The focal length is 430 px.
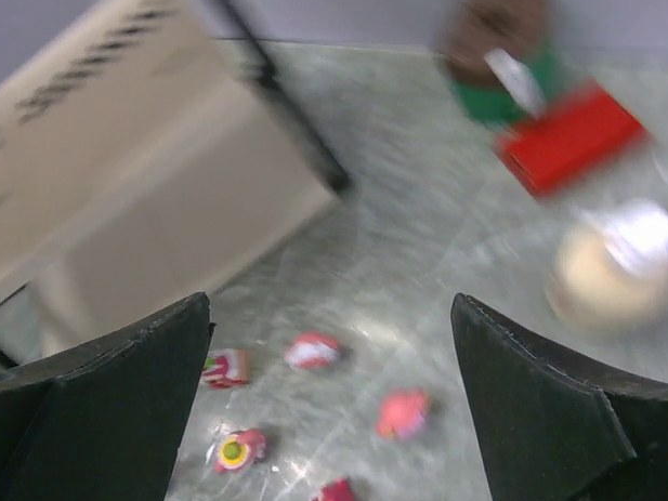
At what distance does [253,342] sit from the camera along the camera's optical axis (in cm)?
53.2

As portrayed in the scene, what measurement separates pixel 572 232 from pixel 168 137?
1.355ft

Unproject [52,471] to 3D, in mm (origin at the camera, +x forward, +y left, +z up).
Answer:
(72, 48, -37)

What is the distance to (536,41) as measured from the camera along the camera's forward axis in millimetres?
408

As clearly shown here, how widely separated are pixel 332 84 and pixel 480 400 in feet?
1.916

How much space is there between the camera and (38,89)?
0.459 m

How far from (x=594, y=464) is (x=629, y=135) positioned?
0.484 m

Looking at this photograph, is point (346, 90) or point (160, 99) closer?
point (160, 99)

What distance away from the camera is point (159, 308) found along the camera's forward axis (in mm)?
566

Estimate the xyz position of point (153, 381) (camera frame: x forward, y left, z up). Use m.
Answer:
(0.107, 0.045, -0.033)

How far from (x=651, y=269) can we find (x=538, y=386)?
288mm

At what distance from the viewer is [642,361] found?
391 mm

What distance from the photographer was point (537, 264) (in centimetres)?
45.0

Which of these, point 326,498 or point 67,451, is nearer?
point 67,451

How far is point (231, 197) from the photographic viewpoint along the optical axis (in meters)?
0.585

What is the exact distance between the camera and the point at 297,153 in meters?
0.572

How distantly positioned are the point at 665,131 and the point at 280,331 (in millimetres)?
491

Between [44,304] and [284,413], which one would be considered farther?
[44,304]

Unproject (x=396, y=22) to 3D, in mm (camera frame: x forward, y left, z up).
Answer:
(572, -85, 310)

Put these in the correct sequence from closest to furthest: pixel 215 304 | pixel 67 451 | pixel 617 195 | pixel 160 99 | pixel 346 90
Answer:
pixel 67 451 < pixel 160 99 < pixel 617 195 < pixel 215 304 < pixel 346 90

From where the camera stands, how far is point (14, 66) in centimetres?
74.3

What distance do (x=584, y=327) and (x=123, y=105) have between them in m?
0.480

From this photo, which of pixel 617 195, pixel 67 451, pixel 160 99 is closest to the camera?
pixel 67 451
